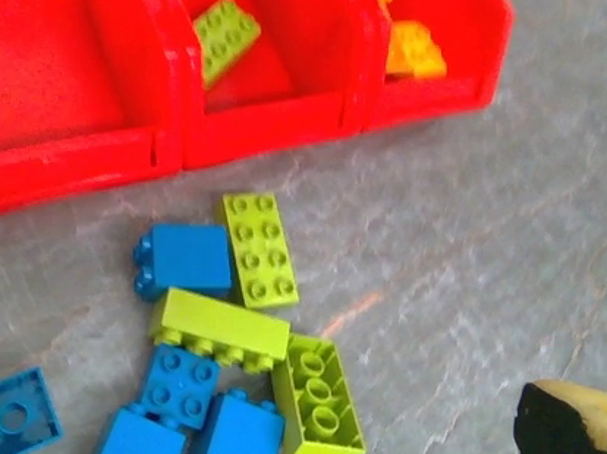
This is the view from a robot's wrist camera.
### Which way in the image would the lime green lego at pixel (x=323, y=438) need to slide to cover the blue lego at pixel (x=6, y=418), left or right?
left

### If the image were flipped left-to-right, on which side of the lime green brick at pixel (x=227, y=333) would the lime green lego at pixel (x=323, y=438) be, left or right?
left

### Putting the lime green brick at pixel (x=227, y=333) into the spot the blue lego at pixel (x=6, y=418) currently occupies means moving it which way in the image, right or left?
left

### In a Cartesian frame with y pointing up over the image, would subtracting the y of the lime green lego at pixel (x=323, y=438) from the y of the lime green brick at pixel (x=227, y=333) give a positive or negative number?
positive

